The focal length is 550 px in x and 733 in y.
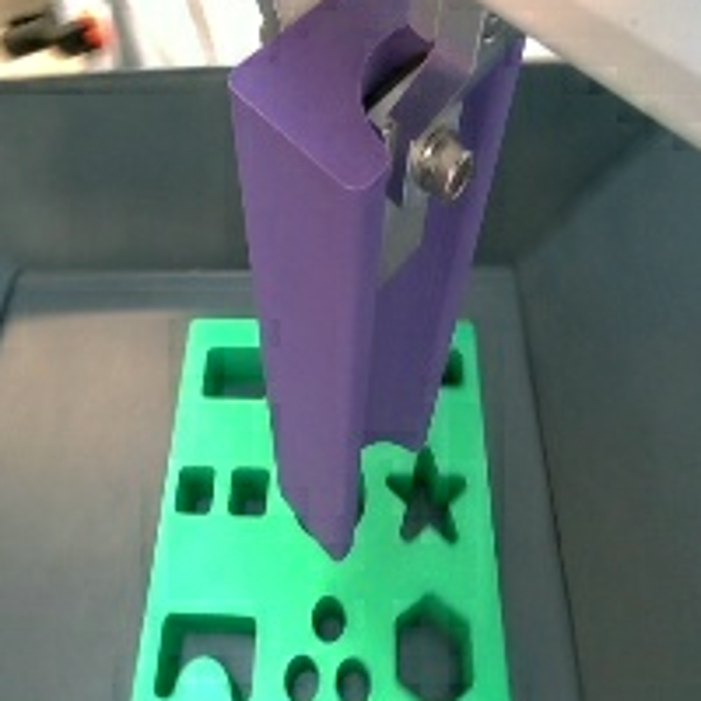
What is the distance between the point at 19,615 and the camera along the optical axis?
1.317ft

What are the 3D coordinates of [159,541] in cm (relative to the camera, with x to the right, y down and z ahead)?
(-13.1, 9.8, 37.4)

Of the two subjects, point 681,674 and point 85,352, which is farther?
point 85,352

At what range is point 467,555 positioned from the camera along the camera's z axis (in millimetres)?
369

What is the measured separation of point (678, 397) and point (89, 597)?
433 mm

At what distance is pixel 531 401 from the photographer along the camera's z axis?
0.469 metres

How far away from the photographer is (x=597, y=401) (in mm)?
420

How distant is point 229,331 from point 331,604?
178mm

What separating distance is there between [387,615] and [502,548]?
11.3 centimetres

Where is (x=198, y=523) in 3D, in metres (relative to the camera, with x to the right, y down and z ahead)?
(-0.106, 0.090, 0.378)

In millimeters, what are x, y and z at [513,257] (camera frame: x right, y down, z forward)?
(153, -66, 517)

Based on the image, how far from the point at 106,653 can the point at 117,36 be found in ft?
1.222

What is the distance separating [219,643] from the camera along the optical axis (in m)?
0.390

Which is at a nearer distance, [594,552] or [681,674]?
[681,674]

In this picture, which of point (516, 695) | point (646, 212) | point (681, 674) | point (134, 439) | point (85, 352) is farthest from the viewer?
point (85, 352)

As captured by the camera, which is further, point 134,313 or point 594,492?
point 134,313

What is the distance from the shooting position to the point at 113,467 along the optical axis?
44.7 centimetres

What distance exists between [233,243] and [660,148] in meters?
0.363

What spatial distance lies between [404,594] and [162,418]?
0.768ft

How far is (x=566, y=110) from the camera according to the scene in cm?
43.5

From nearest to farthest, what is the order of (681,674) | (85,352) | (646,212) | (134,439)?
(681,674) → (646,212) → (134,439) → (85,352)

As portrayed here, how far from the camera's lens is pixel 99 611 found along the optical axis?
0.403 metres

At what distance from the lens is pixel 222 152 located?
46.0cm
